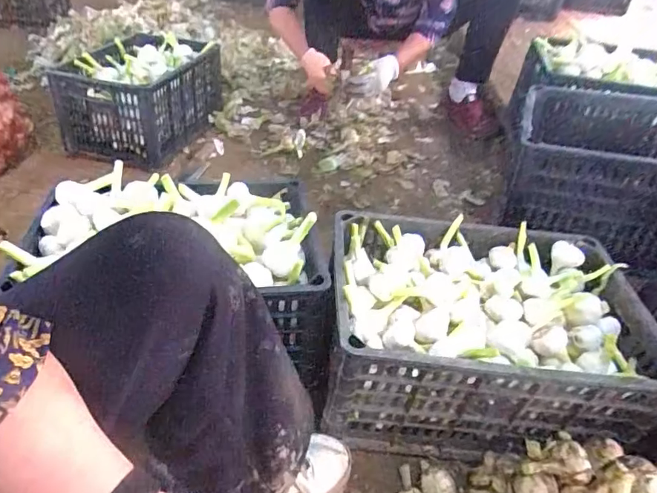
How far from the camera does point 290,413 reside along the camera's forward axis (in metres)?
0.51

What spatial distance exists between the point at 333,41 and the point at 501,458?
1.70 meters

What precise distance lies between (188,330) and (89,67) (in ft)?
3.95

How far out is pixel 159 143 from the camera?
1263 millimetres

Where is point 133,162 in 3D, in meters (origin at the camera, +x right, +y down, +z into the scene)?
(-0.531, -0.228, 1.253)

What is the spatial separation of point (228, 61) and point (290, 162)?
0.83m

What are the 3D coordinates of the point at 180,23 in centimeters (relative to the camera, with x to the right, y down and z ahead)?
(-61.8, -93.1, 193.4)

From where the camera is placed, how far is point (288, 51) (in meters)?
2.04

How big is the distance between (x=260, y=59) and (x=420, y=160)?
3.124 feet

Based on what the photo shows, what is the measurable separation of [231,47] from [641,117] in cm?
153.8

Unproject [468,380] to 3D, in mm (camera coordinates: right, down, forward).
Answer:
(175, 169, 616)

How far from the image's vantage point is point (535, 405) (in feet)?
2.13

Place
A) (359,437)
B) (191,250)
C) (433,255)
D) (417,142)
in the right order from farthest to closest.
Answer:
(417,142) > (433,255) > (359,437) > (191,250)

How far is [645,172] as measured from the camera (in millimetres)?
851

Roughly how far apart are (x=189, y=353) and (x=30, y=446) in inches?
4.66

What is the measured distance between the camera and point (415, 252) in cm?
76.4

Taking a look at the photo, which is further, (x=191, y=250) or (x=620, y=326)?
(x=620, y=326)

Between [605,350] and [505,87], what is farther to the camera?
[505,87]

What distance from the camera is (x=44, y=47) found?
1.95 metres

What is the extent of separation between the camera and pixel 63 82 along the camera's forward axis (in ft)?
3.85

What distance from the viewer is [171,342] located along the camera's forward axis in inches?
13.70

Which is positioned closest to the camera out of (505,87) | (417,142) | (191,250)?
(191,250)

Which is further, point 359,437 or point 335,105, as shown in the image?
point 335,105
